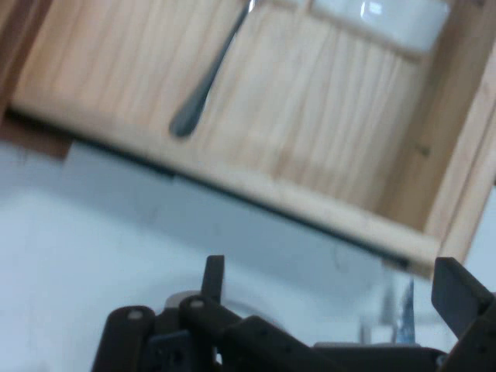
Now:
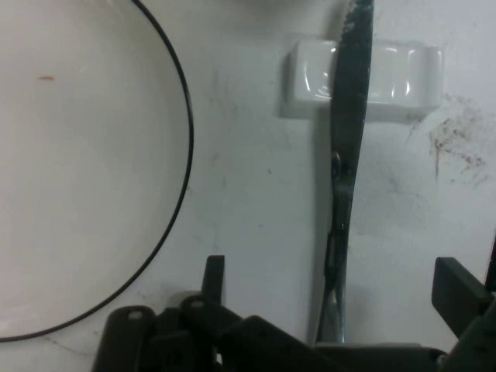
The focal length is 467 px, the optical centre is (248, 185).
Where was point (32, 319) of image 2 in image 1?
out of view
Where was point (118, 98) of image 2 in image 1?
out of view
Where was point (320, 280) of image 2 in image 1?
out of view
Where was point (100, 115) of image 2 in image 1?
out of view
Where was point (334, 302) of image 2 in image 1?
out of view
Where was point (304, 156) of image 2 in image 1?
out of view
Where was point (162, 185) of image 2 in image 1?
out of view
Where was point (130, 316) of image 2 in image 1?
on the gripper
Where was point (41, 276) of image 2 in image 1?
out of view
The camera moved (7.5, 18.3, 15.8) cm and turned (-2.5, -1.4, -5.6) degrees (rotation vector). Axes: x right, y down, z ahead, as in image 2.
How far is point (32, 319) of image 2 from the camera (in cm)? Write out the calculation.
In image 1: out of view, so can't triangulate
Estimated depth ~ 22.8 cm
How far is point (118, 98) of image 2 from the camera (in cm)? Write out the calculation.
In image 1: out of view, so can't triangulate
Estimated depth ~ 23.7 cm
